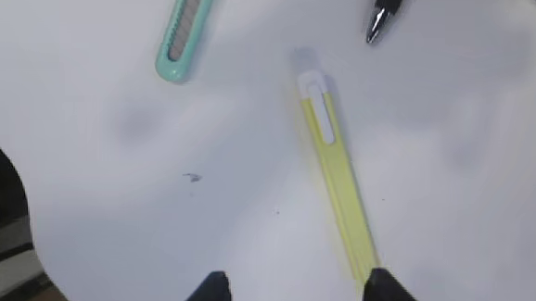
Input: Would moving the gripper to the right take it toward the yellow pen seen at (x=316, y=103)? True or false?
Output: true
Input: Tell me whether the yellow pen seen at (x=316, y=103) needs to go down or up in the image to reach the black retractable pen seen at (x=382, y=4).
Output: up
Input: Judging by the picture, is the gripper right of the black retractable pen seen at (x=382, y=4) or left of it?
Output: left
